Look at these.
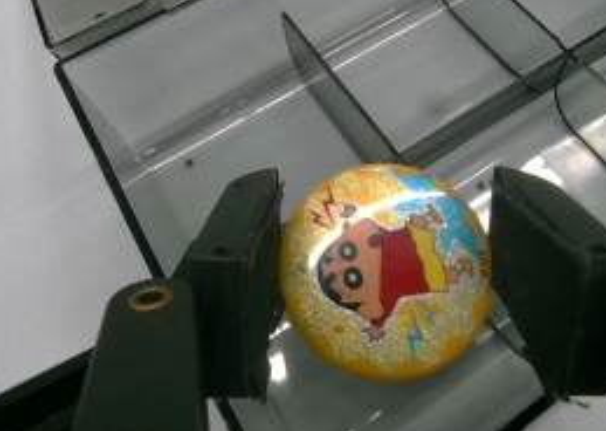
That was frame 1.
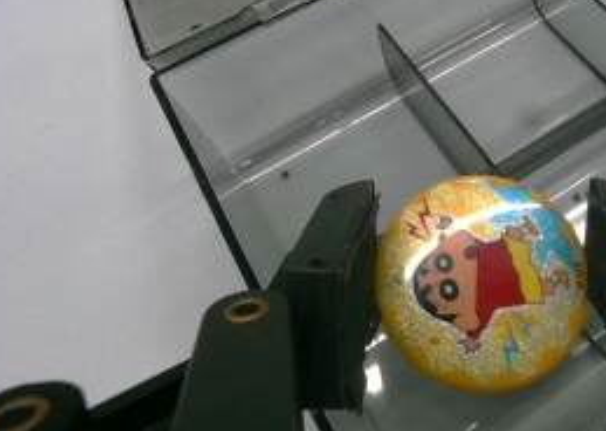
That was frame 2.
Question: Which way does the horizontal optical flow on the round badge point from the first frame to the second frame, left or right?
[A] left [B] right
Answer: [B] right

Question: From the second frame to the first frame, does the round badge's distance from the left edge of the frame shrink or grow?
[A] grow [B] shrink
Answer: [B] shrink

